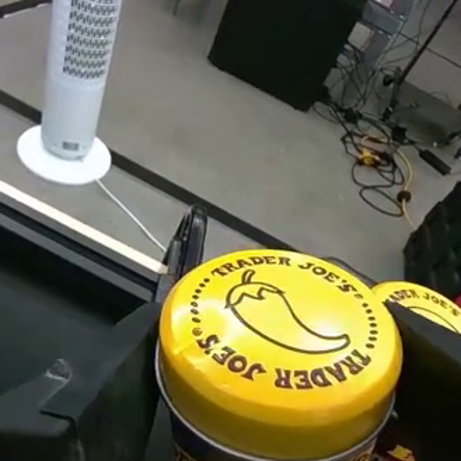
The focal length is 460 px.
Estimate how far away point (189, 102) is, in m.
2.090
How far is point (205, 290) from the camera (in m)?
0.091
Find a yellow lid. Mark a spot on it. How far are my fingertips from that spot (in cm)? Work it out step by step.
Where the fingertips would meet: pixel (280, 327), depth ≈ 10.9 cm
Yellow lid: pixel (282, 351), depth ≈ 8.0 cm
Forward = object depth - fingertip depth = 8.0 - 10.9 = -2.9 cm
Right of the fingertips ≈ -0.2 cm
Down from the fingertips ≈ -0.1 cm
Straight-line distance = √(forward² + right² + down²) = √((-2.9)² + (-0.2)² + (-0.1)²) = 2.9 cm
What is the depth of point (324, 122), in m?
2.450
